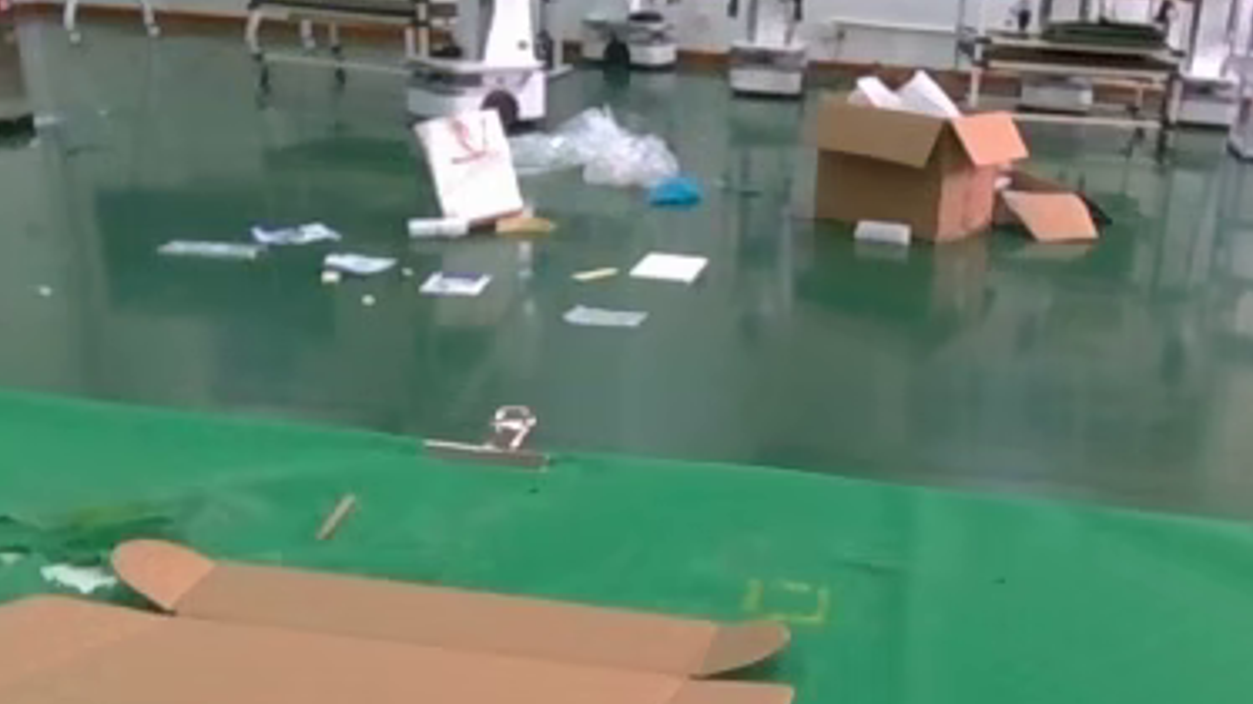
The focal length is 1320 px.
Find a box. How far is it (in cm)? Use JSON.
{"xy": [919, 169], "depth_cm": 404.2}
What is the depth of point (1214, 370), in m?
3.324
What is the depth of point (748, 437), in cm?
279.5
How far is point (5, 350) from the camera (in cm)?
288.7
